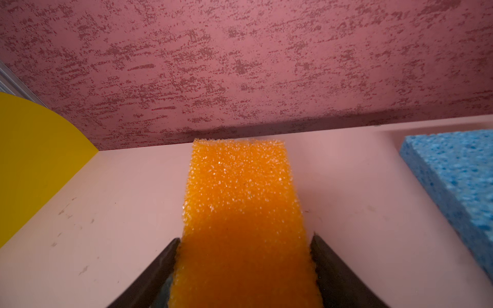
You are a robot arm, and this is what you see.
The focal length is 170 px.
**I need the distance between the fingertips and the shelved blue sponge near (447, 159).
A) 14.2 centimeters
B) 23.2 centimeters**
A) 14.2 centimeters

